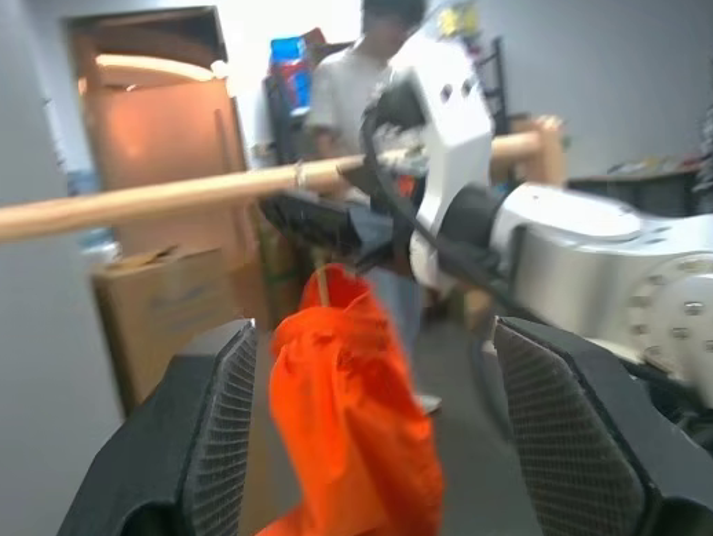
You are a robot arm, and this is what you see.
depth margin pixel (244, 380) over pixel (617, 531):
27 millimetres.
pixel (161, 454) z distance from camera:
64 millimetres.
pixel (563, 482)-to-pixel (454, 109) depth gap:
186 millimetres.
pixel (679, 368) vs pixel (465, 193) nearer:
Pixel (679, 368).
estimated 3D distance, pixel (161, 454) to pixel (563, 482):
56 millimetres.
